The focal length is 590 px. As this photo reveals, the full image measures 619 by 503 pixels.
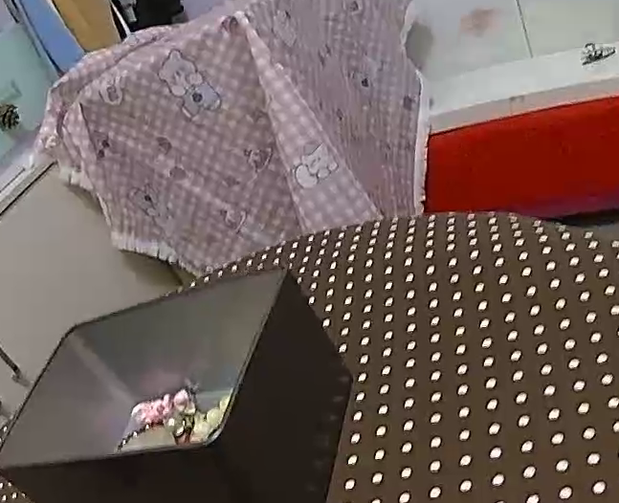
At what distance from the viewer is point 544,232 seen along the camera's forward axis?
29.3cm

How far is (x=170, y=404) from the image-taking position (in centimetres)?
31.2

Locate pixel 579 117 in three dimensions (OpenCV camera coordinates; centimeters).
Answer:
(59.2, -32.9, 122.4)

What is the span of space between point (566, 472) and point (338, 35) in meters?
1.151

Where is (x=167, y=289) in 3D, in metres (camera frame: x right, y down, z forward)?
(-0.319, 0.077, 1.311)

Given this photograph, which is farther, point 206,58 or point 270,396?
point 206,58

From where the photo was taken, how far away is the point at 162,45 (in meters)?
1.071

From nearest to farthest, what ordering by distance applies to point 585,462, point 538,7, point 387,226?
1. point 585,462
2. point 387,226
3. point 538,7

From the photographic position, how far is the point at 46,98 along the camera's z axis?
1198mm

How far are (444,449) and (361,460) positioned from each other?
36 mm

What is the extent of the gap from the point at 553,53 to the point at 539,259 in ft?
4.717

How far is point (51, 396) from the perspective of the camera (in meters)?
0.277

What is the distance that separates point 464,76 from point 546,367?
1.463 m

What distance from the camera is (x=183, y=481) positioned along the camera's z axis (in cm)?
19.2

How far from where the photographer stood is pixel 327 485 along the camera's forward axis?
8.79 inches

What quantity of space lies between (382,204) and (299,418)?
3.172 feet

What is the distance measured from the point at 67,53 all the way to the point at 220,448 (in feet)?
4.160

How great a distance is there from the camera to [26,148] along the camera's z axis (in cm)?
113.9

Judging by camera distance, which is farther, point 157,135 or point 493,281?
point 157,135

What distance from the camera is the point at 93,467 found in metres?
0.202

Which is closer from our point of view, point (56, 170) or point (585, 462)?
point (585, 462)

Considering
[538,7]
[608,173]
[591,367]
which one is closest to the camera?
[591,367]

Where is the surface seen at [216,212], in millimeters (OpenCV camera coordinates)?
(-179, -78, 1139)
